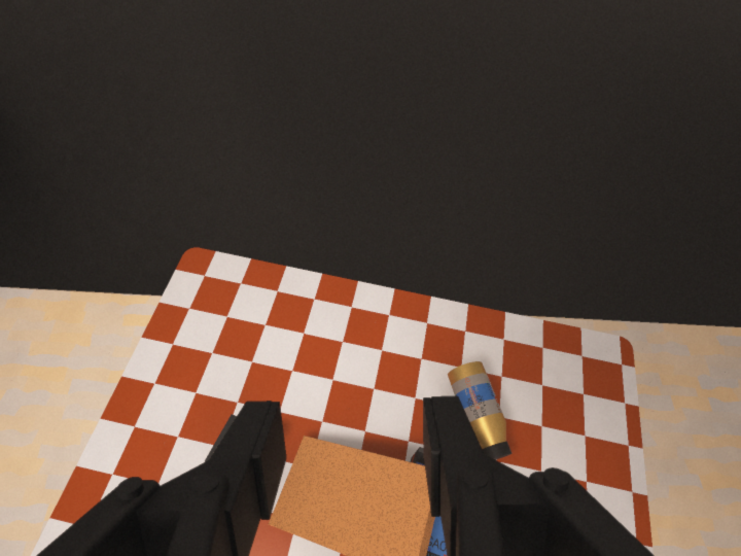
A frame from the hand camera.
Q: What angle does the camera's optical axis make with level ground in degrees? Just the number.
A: 59
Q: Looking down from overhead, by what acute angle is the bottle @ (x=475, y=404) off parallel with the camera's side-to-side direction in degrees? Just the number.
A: 75
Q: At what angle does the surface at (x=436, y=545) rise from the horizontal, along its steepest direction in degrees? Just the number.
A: 0
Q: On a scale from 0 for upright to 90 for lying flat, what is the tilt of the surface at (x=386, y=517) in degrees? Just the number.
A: 61
